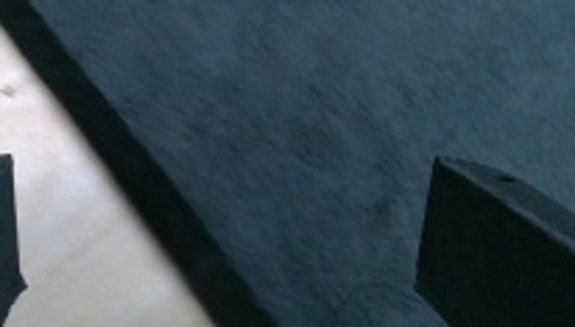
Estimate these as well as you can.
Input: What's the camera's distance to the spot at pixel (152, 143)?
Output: approximately 146 mm
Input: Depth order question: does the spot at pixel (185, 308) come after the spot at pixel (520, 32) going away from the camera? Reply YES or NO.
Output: NO
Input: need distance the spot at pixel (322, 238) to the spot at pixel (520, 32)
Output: approximately 100 mm
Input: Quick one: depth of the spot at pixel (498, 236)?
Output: approximately 90 mm
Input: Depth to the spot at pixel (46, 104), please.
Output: approximately 142 mm
